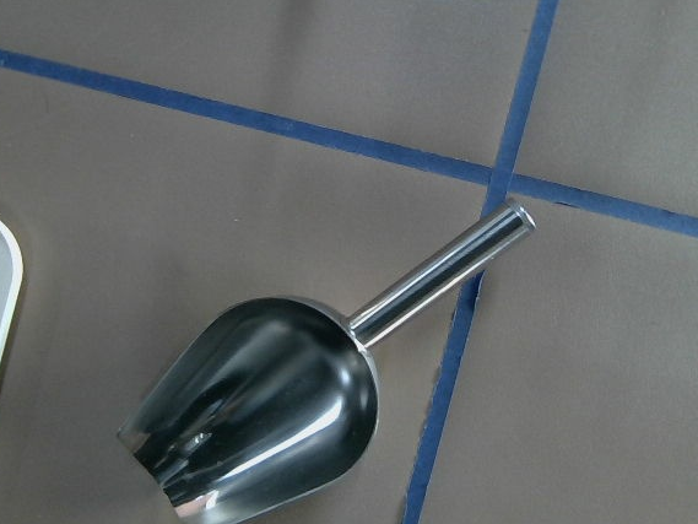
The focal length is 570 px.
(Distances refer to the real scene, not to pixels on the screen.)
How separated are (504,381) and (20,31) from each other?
1.099 feet

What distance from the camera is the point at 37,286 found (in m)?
0.319

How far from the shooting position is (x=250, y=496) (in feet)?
0.947

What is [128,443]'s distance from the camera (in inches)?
11.70

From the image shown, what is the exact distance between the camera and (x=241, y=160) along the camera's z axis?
0.313 m

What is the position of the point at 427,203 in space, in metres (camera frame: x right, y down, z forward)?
(0.042, -0.032, 0.307)

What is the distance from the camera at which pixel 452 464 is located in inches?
12.04

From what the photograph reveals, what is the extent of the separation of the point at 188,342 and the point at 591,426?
0.732 feet

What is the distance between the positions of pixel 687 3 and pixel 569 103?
3.15 inches

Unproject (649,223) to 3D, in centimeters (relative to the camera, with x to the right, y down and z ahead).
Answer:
(15.8, -2.0, 30.1)

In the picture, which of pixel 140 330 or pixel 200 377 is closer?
pixel 200 377

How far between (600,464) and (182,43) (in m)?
0.322

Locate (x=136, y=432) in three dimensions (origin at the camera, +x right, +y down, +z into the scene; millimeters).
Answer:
(-112, 90, 297)

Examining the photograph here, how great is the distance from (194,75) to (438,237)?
0.532ft

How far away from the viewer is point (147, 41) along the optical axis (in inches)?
12.47

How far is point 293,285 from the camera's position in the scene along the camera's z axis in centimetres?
31.2

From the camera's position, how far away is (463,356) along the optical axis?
1.004ft

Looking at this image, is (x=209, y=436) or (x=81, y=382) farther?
(x=81, y=382)

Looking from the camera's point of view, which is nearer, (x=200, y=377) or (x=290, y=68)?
(x=200, y=377)

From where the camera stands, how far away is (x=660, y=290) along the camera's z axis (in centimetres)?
30.1

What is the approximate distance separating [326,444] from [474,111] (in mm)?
190
